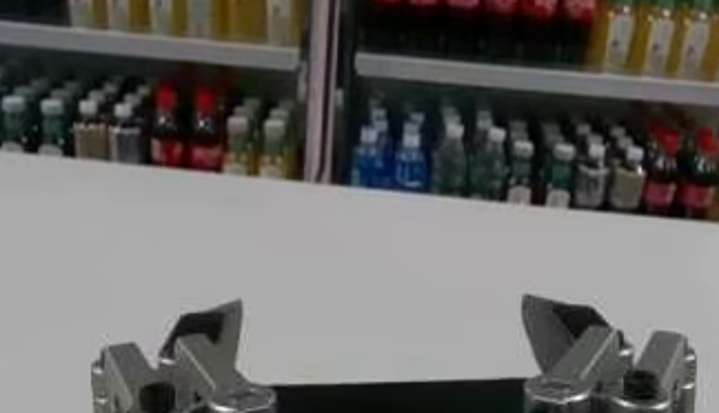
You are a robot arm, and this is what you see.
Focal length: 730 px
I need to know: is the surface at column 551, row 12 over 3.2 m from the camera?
Nope
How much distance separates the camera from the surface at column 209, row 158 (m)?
1.42
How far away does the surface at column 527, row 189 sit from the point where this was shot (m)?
1.40
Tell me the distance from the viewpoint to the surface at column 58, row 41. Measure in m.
1.33
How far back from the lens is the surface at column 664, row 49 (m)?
1.30
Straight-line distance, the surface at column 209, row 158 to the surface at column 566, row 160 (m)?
0.69
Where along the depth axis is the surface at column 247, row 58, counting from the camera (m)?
1.34
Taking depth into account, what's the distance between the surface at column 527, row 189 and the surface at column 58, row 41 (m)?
0.91
